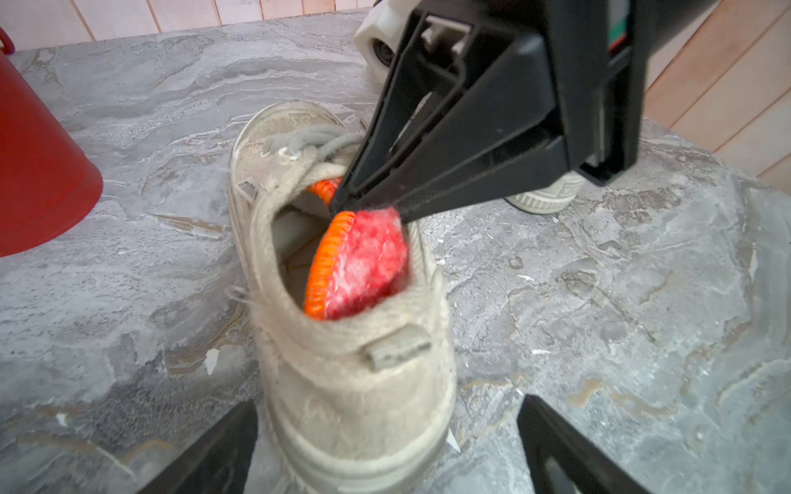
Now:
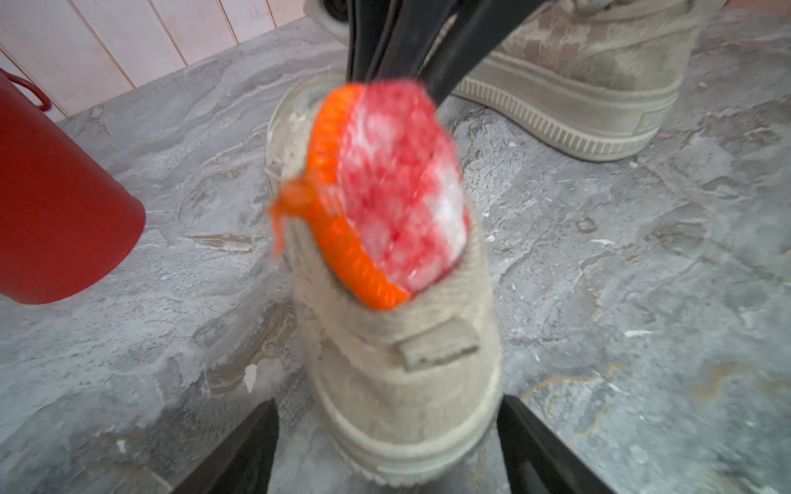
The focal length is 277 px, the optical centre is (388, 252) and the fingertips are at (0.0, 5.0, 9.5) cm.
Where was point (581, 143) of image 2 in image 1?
[520, 196]
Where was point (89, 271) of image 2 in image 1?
[31, 233]
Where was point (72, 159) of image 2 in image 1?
[34, 114]
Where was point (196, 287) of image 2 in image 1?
[158, 267]
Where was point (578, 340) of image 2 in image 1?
[498, 353]
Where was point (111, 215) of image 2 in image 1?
[67, 178]
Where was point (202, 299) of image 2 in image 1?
[164, 280]
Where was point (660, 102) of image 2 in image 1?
[578, 177]
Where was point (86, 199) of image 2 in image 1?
[43, 158]
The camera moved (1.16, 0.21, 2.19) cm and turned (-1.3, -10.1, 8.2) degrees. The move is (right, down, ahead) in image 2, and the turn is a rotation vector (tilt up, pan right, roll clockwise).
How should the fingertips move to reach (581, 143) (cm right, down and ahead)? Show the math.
In image 1: (520, 196)
Lens distortion: small, but non-square pixels can throw off triangulation
Estimated depth ≈ 19.7 cm
Right of the camera ≈ 13.8 cm
Down from the camera ≈ -7.3 cm
Offset = (right, down, depth) - fingertips = (13.8, -7.3, 19.7) - (0.0, 5.0, 9.5) = (13.8, -12.3, 10.2) cm
Between the fingers? no
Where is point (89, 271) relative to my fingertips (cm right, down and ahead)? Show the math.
In image 1: (31, 233)
Lens distortion: small
Corrected for the turn = (31, 233) rotated by (1.3, 10.1, -8.2) degrees = (138, 270)
Disparity in x = 138 - 89 = 49 px
Pixels from centre = 138 - 388 = -250 px
Depth = (focal length · move right - pixels from centre · move ahead) / disparity = (277 · 1.16 - (-250) · 2.19) / 49 = (321.32 - (-547.5)) / 49 = 868.82 / 49 = 17.7 cm
Right of the camera = (x - centre x) · depth / focal length = (89 - 388) · 17.7 / 277 = -19.1 cm
Down from the camera = (y - centre y) · depth / focal length = (271 - 252) · 17.7 / 277 = 1.2 cm
Offset = (right, down, depth) - fingertips = (-19.1, 1.2, 17.7) - (0.0, 5.0, 9.5) = (-19.1, -3.8, 8.2) cm
Between the fingers? no
